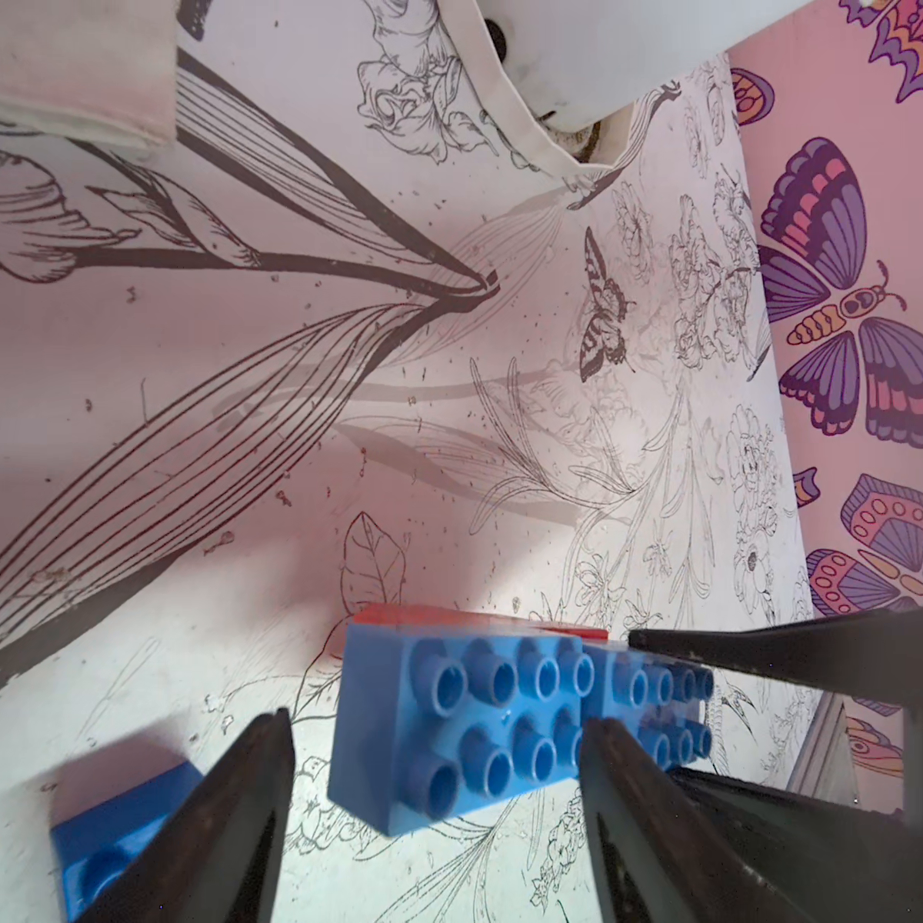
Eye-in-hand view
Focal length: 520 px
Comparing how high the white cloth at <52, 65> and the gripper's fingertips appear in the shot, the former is higher.
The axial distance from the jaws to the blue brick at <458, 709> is 0.5 cm.
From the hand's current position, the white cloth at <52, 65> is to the left.
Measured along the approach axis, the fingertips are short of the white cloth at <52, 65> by 9.3 cm.
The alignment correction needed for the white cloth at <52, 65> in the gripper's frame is 9.6 cm left and 11.1 cm up.
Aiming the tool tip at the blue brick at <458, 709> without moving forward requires 0.3 cm right and 0.3 cm up.
